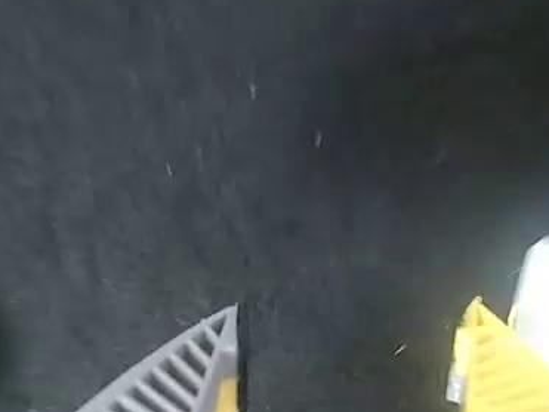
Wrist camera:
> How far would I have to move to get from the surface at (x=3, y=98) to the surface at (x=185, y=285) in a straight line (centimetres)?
6.1 centimetres
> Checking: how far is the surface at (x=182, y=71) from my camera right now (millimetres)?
160 millimetres
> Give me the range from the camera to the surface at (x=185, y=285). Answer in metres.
0.168 metres
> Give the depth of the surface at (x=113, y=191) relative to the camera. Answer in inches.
6.5 inches
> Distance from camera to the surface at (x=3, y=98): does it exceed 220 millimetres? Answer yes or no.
No
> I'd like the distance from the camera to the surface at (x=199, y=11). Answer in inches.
6.2 inches
